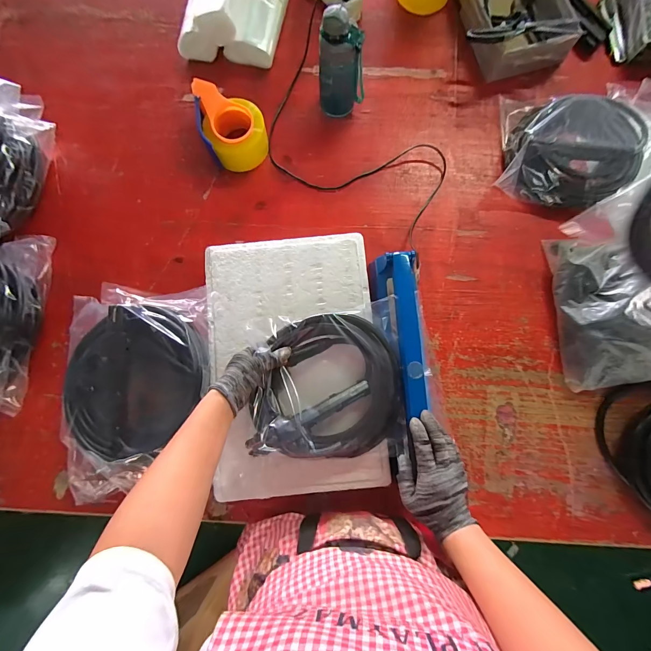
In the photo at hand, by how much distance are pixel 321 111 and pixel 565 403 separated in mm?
731

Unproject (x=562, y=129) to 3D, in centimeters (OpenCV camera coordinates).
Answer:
(42.8, -35.3, 57.4)

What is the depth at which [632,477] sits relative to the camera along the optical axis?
0.523 metres

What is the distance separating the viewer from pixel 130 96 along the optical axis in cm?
64.4

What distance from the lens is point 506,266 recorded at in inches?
24.33

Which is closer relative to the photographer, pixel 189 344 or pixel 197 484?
pixel 197 484

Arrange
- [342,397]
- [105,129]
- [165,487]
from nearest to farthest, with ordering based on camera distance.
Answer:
[165,487] < [342,397] < [105,129]

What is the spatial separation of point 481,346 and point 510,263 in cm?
17.6

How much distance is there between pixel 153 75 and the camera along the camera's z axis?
65.3cm

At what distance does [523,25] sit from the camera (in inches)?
23.31

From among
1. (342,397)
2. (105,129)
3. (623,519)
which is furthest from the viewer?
(105,129)

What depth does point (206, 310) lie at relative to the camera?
536 millimetres

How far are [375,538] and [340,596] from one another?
115 millimetres

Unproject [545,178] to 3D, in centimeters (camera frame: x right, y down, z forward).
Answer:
(40.6, -27.1, 58.8)

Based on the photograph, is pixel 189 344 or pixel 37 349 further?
pixel 37 349

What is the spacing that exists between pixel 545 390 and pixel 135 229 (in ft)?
2.722

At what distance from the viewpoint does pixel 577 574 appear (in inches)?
45.19

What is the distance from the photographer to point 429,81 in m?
0.665

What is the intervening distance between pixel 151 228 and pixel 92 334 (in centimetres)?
23.7

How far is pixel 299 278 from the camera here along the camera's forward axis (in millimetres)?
550

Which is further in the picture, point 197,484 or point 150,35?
point 150,35

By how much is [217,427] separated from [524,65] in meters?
0.856

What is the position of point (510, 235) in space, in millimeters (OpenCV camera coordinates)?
(364, -176, 624)
